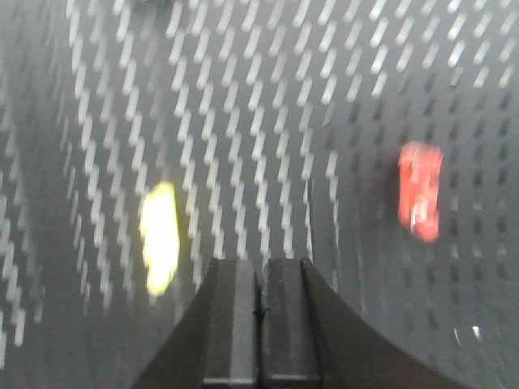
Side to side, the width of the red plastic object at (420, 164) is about 3 cm.
